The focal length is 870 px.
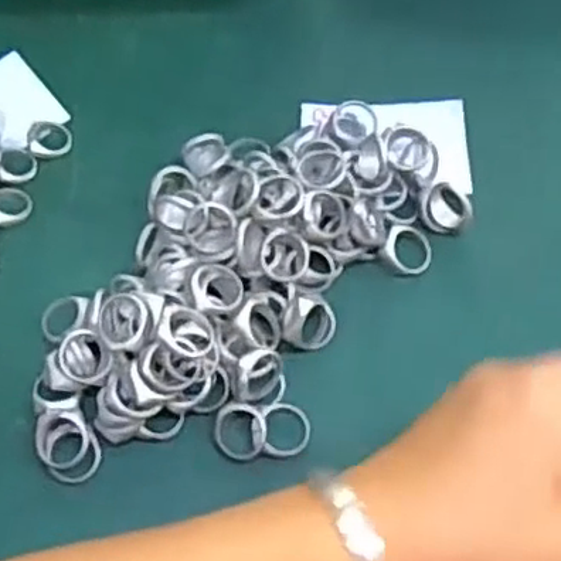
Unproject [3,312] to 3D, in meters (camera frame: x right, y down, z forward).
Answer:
(-0.125, 0.014, 0.390)

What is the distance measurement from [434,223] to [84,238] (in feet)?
0.534

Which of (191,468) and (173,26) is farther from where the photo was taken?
(173,26)

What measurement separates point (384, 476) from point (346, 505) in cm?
1.5

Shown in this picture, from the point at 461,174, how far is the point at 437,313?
2.85 inches

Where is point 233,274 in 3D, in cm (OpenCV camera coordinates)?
(-2.0, -0.3, 36.9)

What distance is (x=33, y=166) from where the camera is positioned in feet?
1.386

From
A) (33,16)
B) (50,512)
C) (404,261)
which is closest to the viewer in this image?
(50,512)

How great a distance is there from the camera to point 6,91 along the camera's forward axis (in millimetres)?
439

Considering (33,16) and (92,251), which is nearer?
(92,251)

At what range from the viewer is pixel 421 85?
17.99 inches

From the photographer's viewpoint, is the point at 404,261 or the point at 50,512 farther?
the point at 404,261

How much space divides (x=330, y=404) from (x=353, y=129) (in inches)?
5.30

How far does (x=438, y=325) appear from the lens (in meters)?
0.387

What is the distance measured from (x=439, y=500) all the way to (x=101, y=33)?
31.6 cm

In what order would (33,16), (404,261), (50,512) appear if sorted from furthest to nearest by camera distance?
(33,16)
(404,261)
(50,512)

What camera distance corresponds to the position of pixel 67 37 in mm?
459

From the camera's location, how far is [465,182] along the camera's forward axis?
16.33 inches

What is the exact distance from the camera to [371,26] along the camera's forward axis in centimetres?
47.4

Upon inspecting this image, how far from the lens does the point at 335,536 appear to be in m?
0.257

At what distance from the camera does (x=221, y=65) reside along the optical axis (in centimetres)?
45.6

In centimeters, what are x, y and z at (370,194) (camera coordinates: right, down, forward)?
(4.1, -3.9, 39.7)
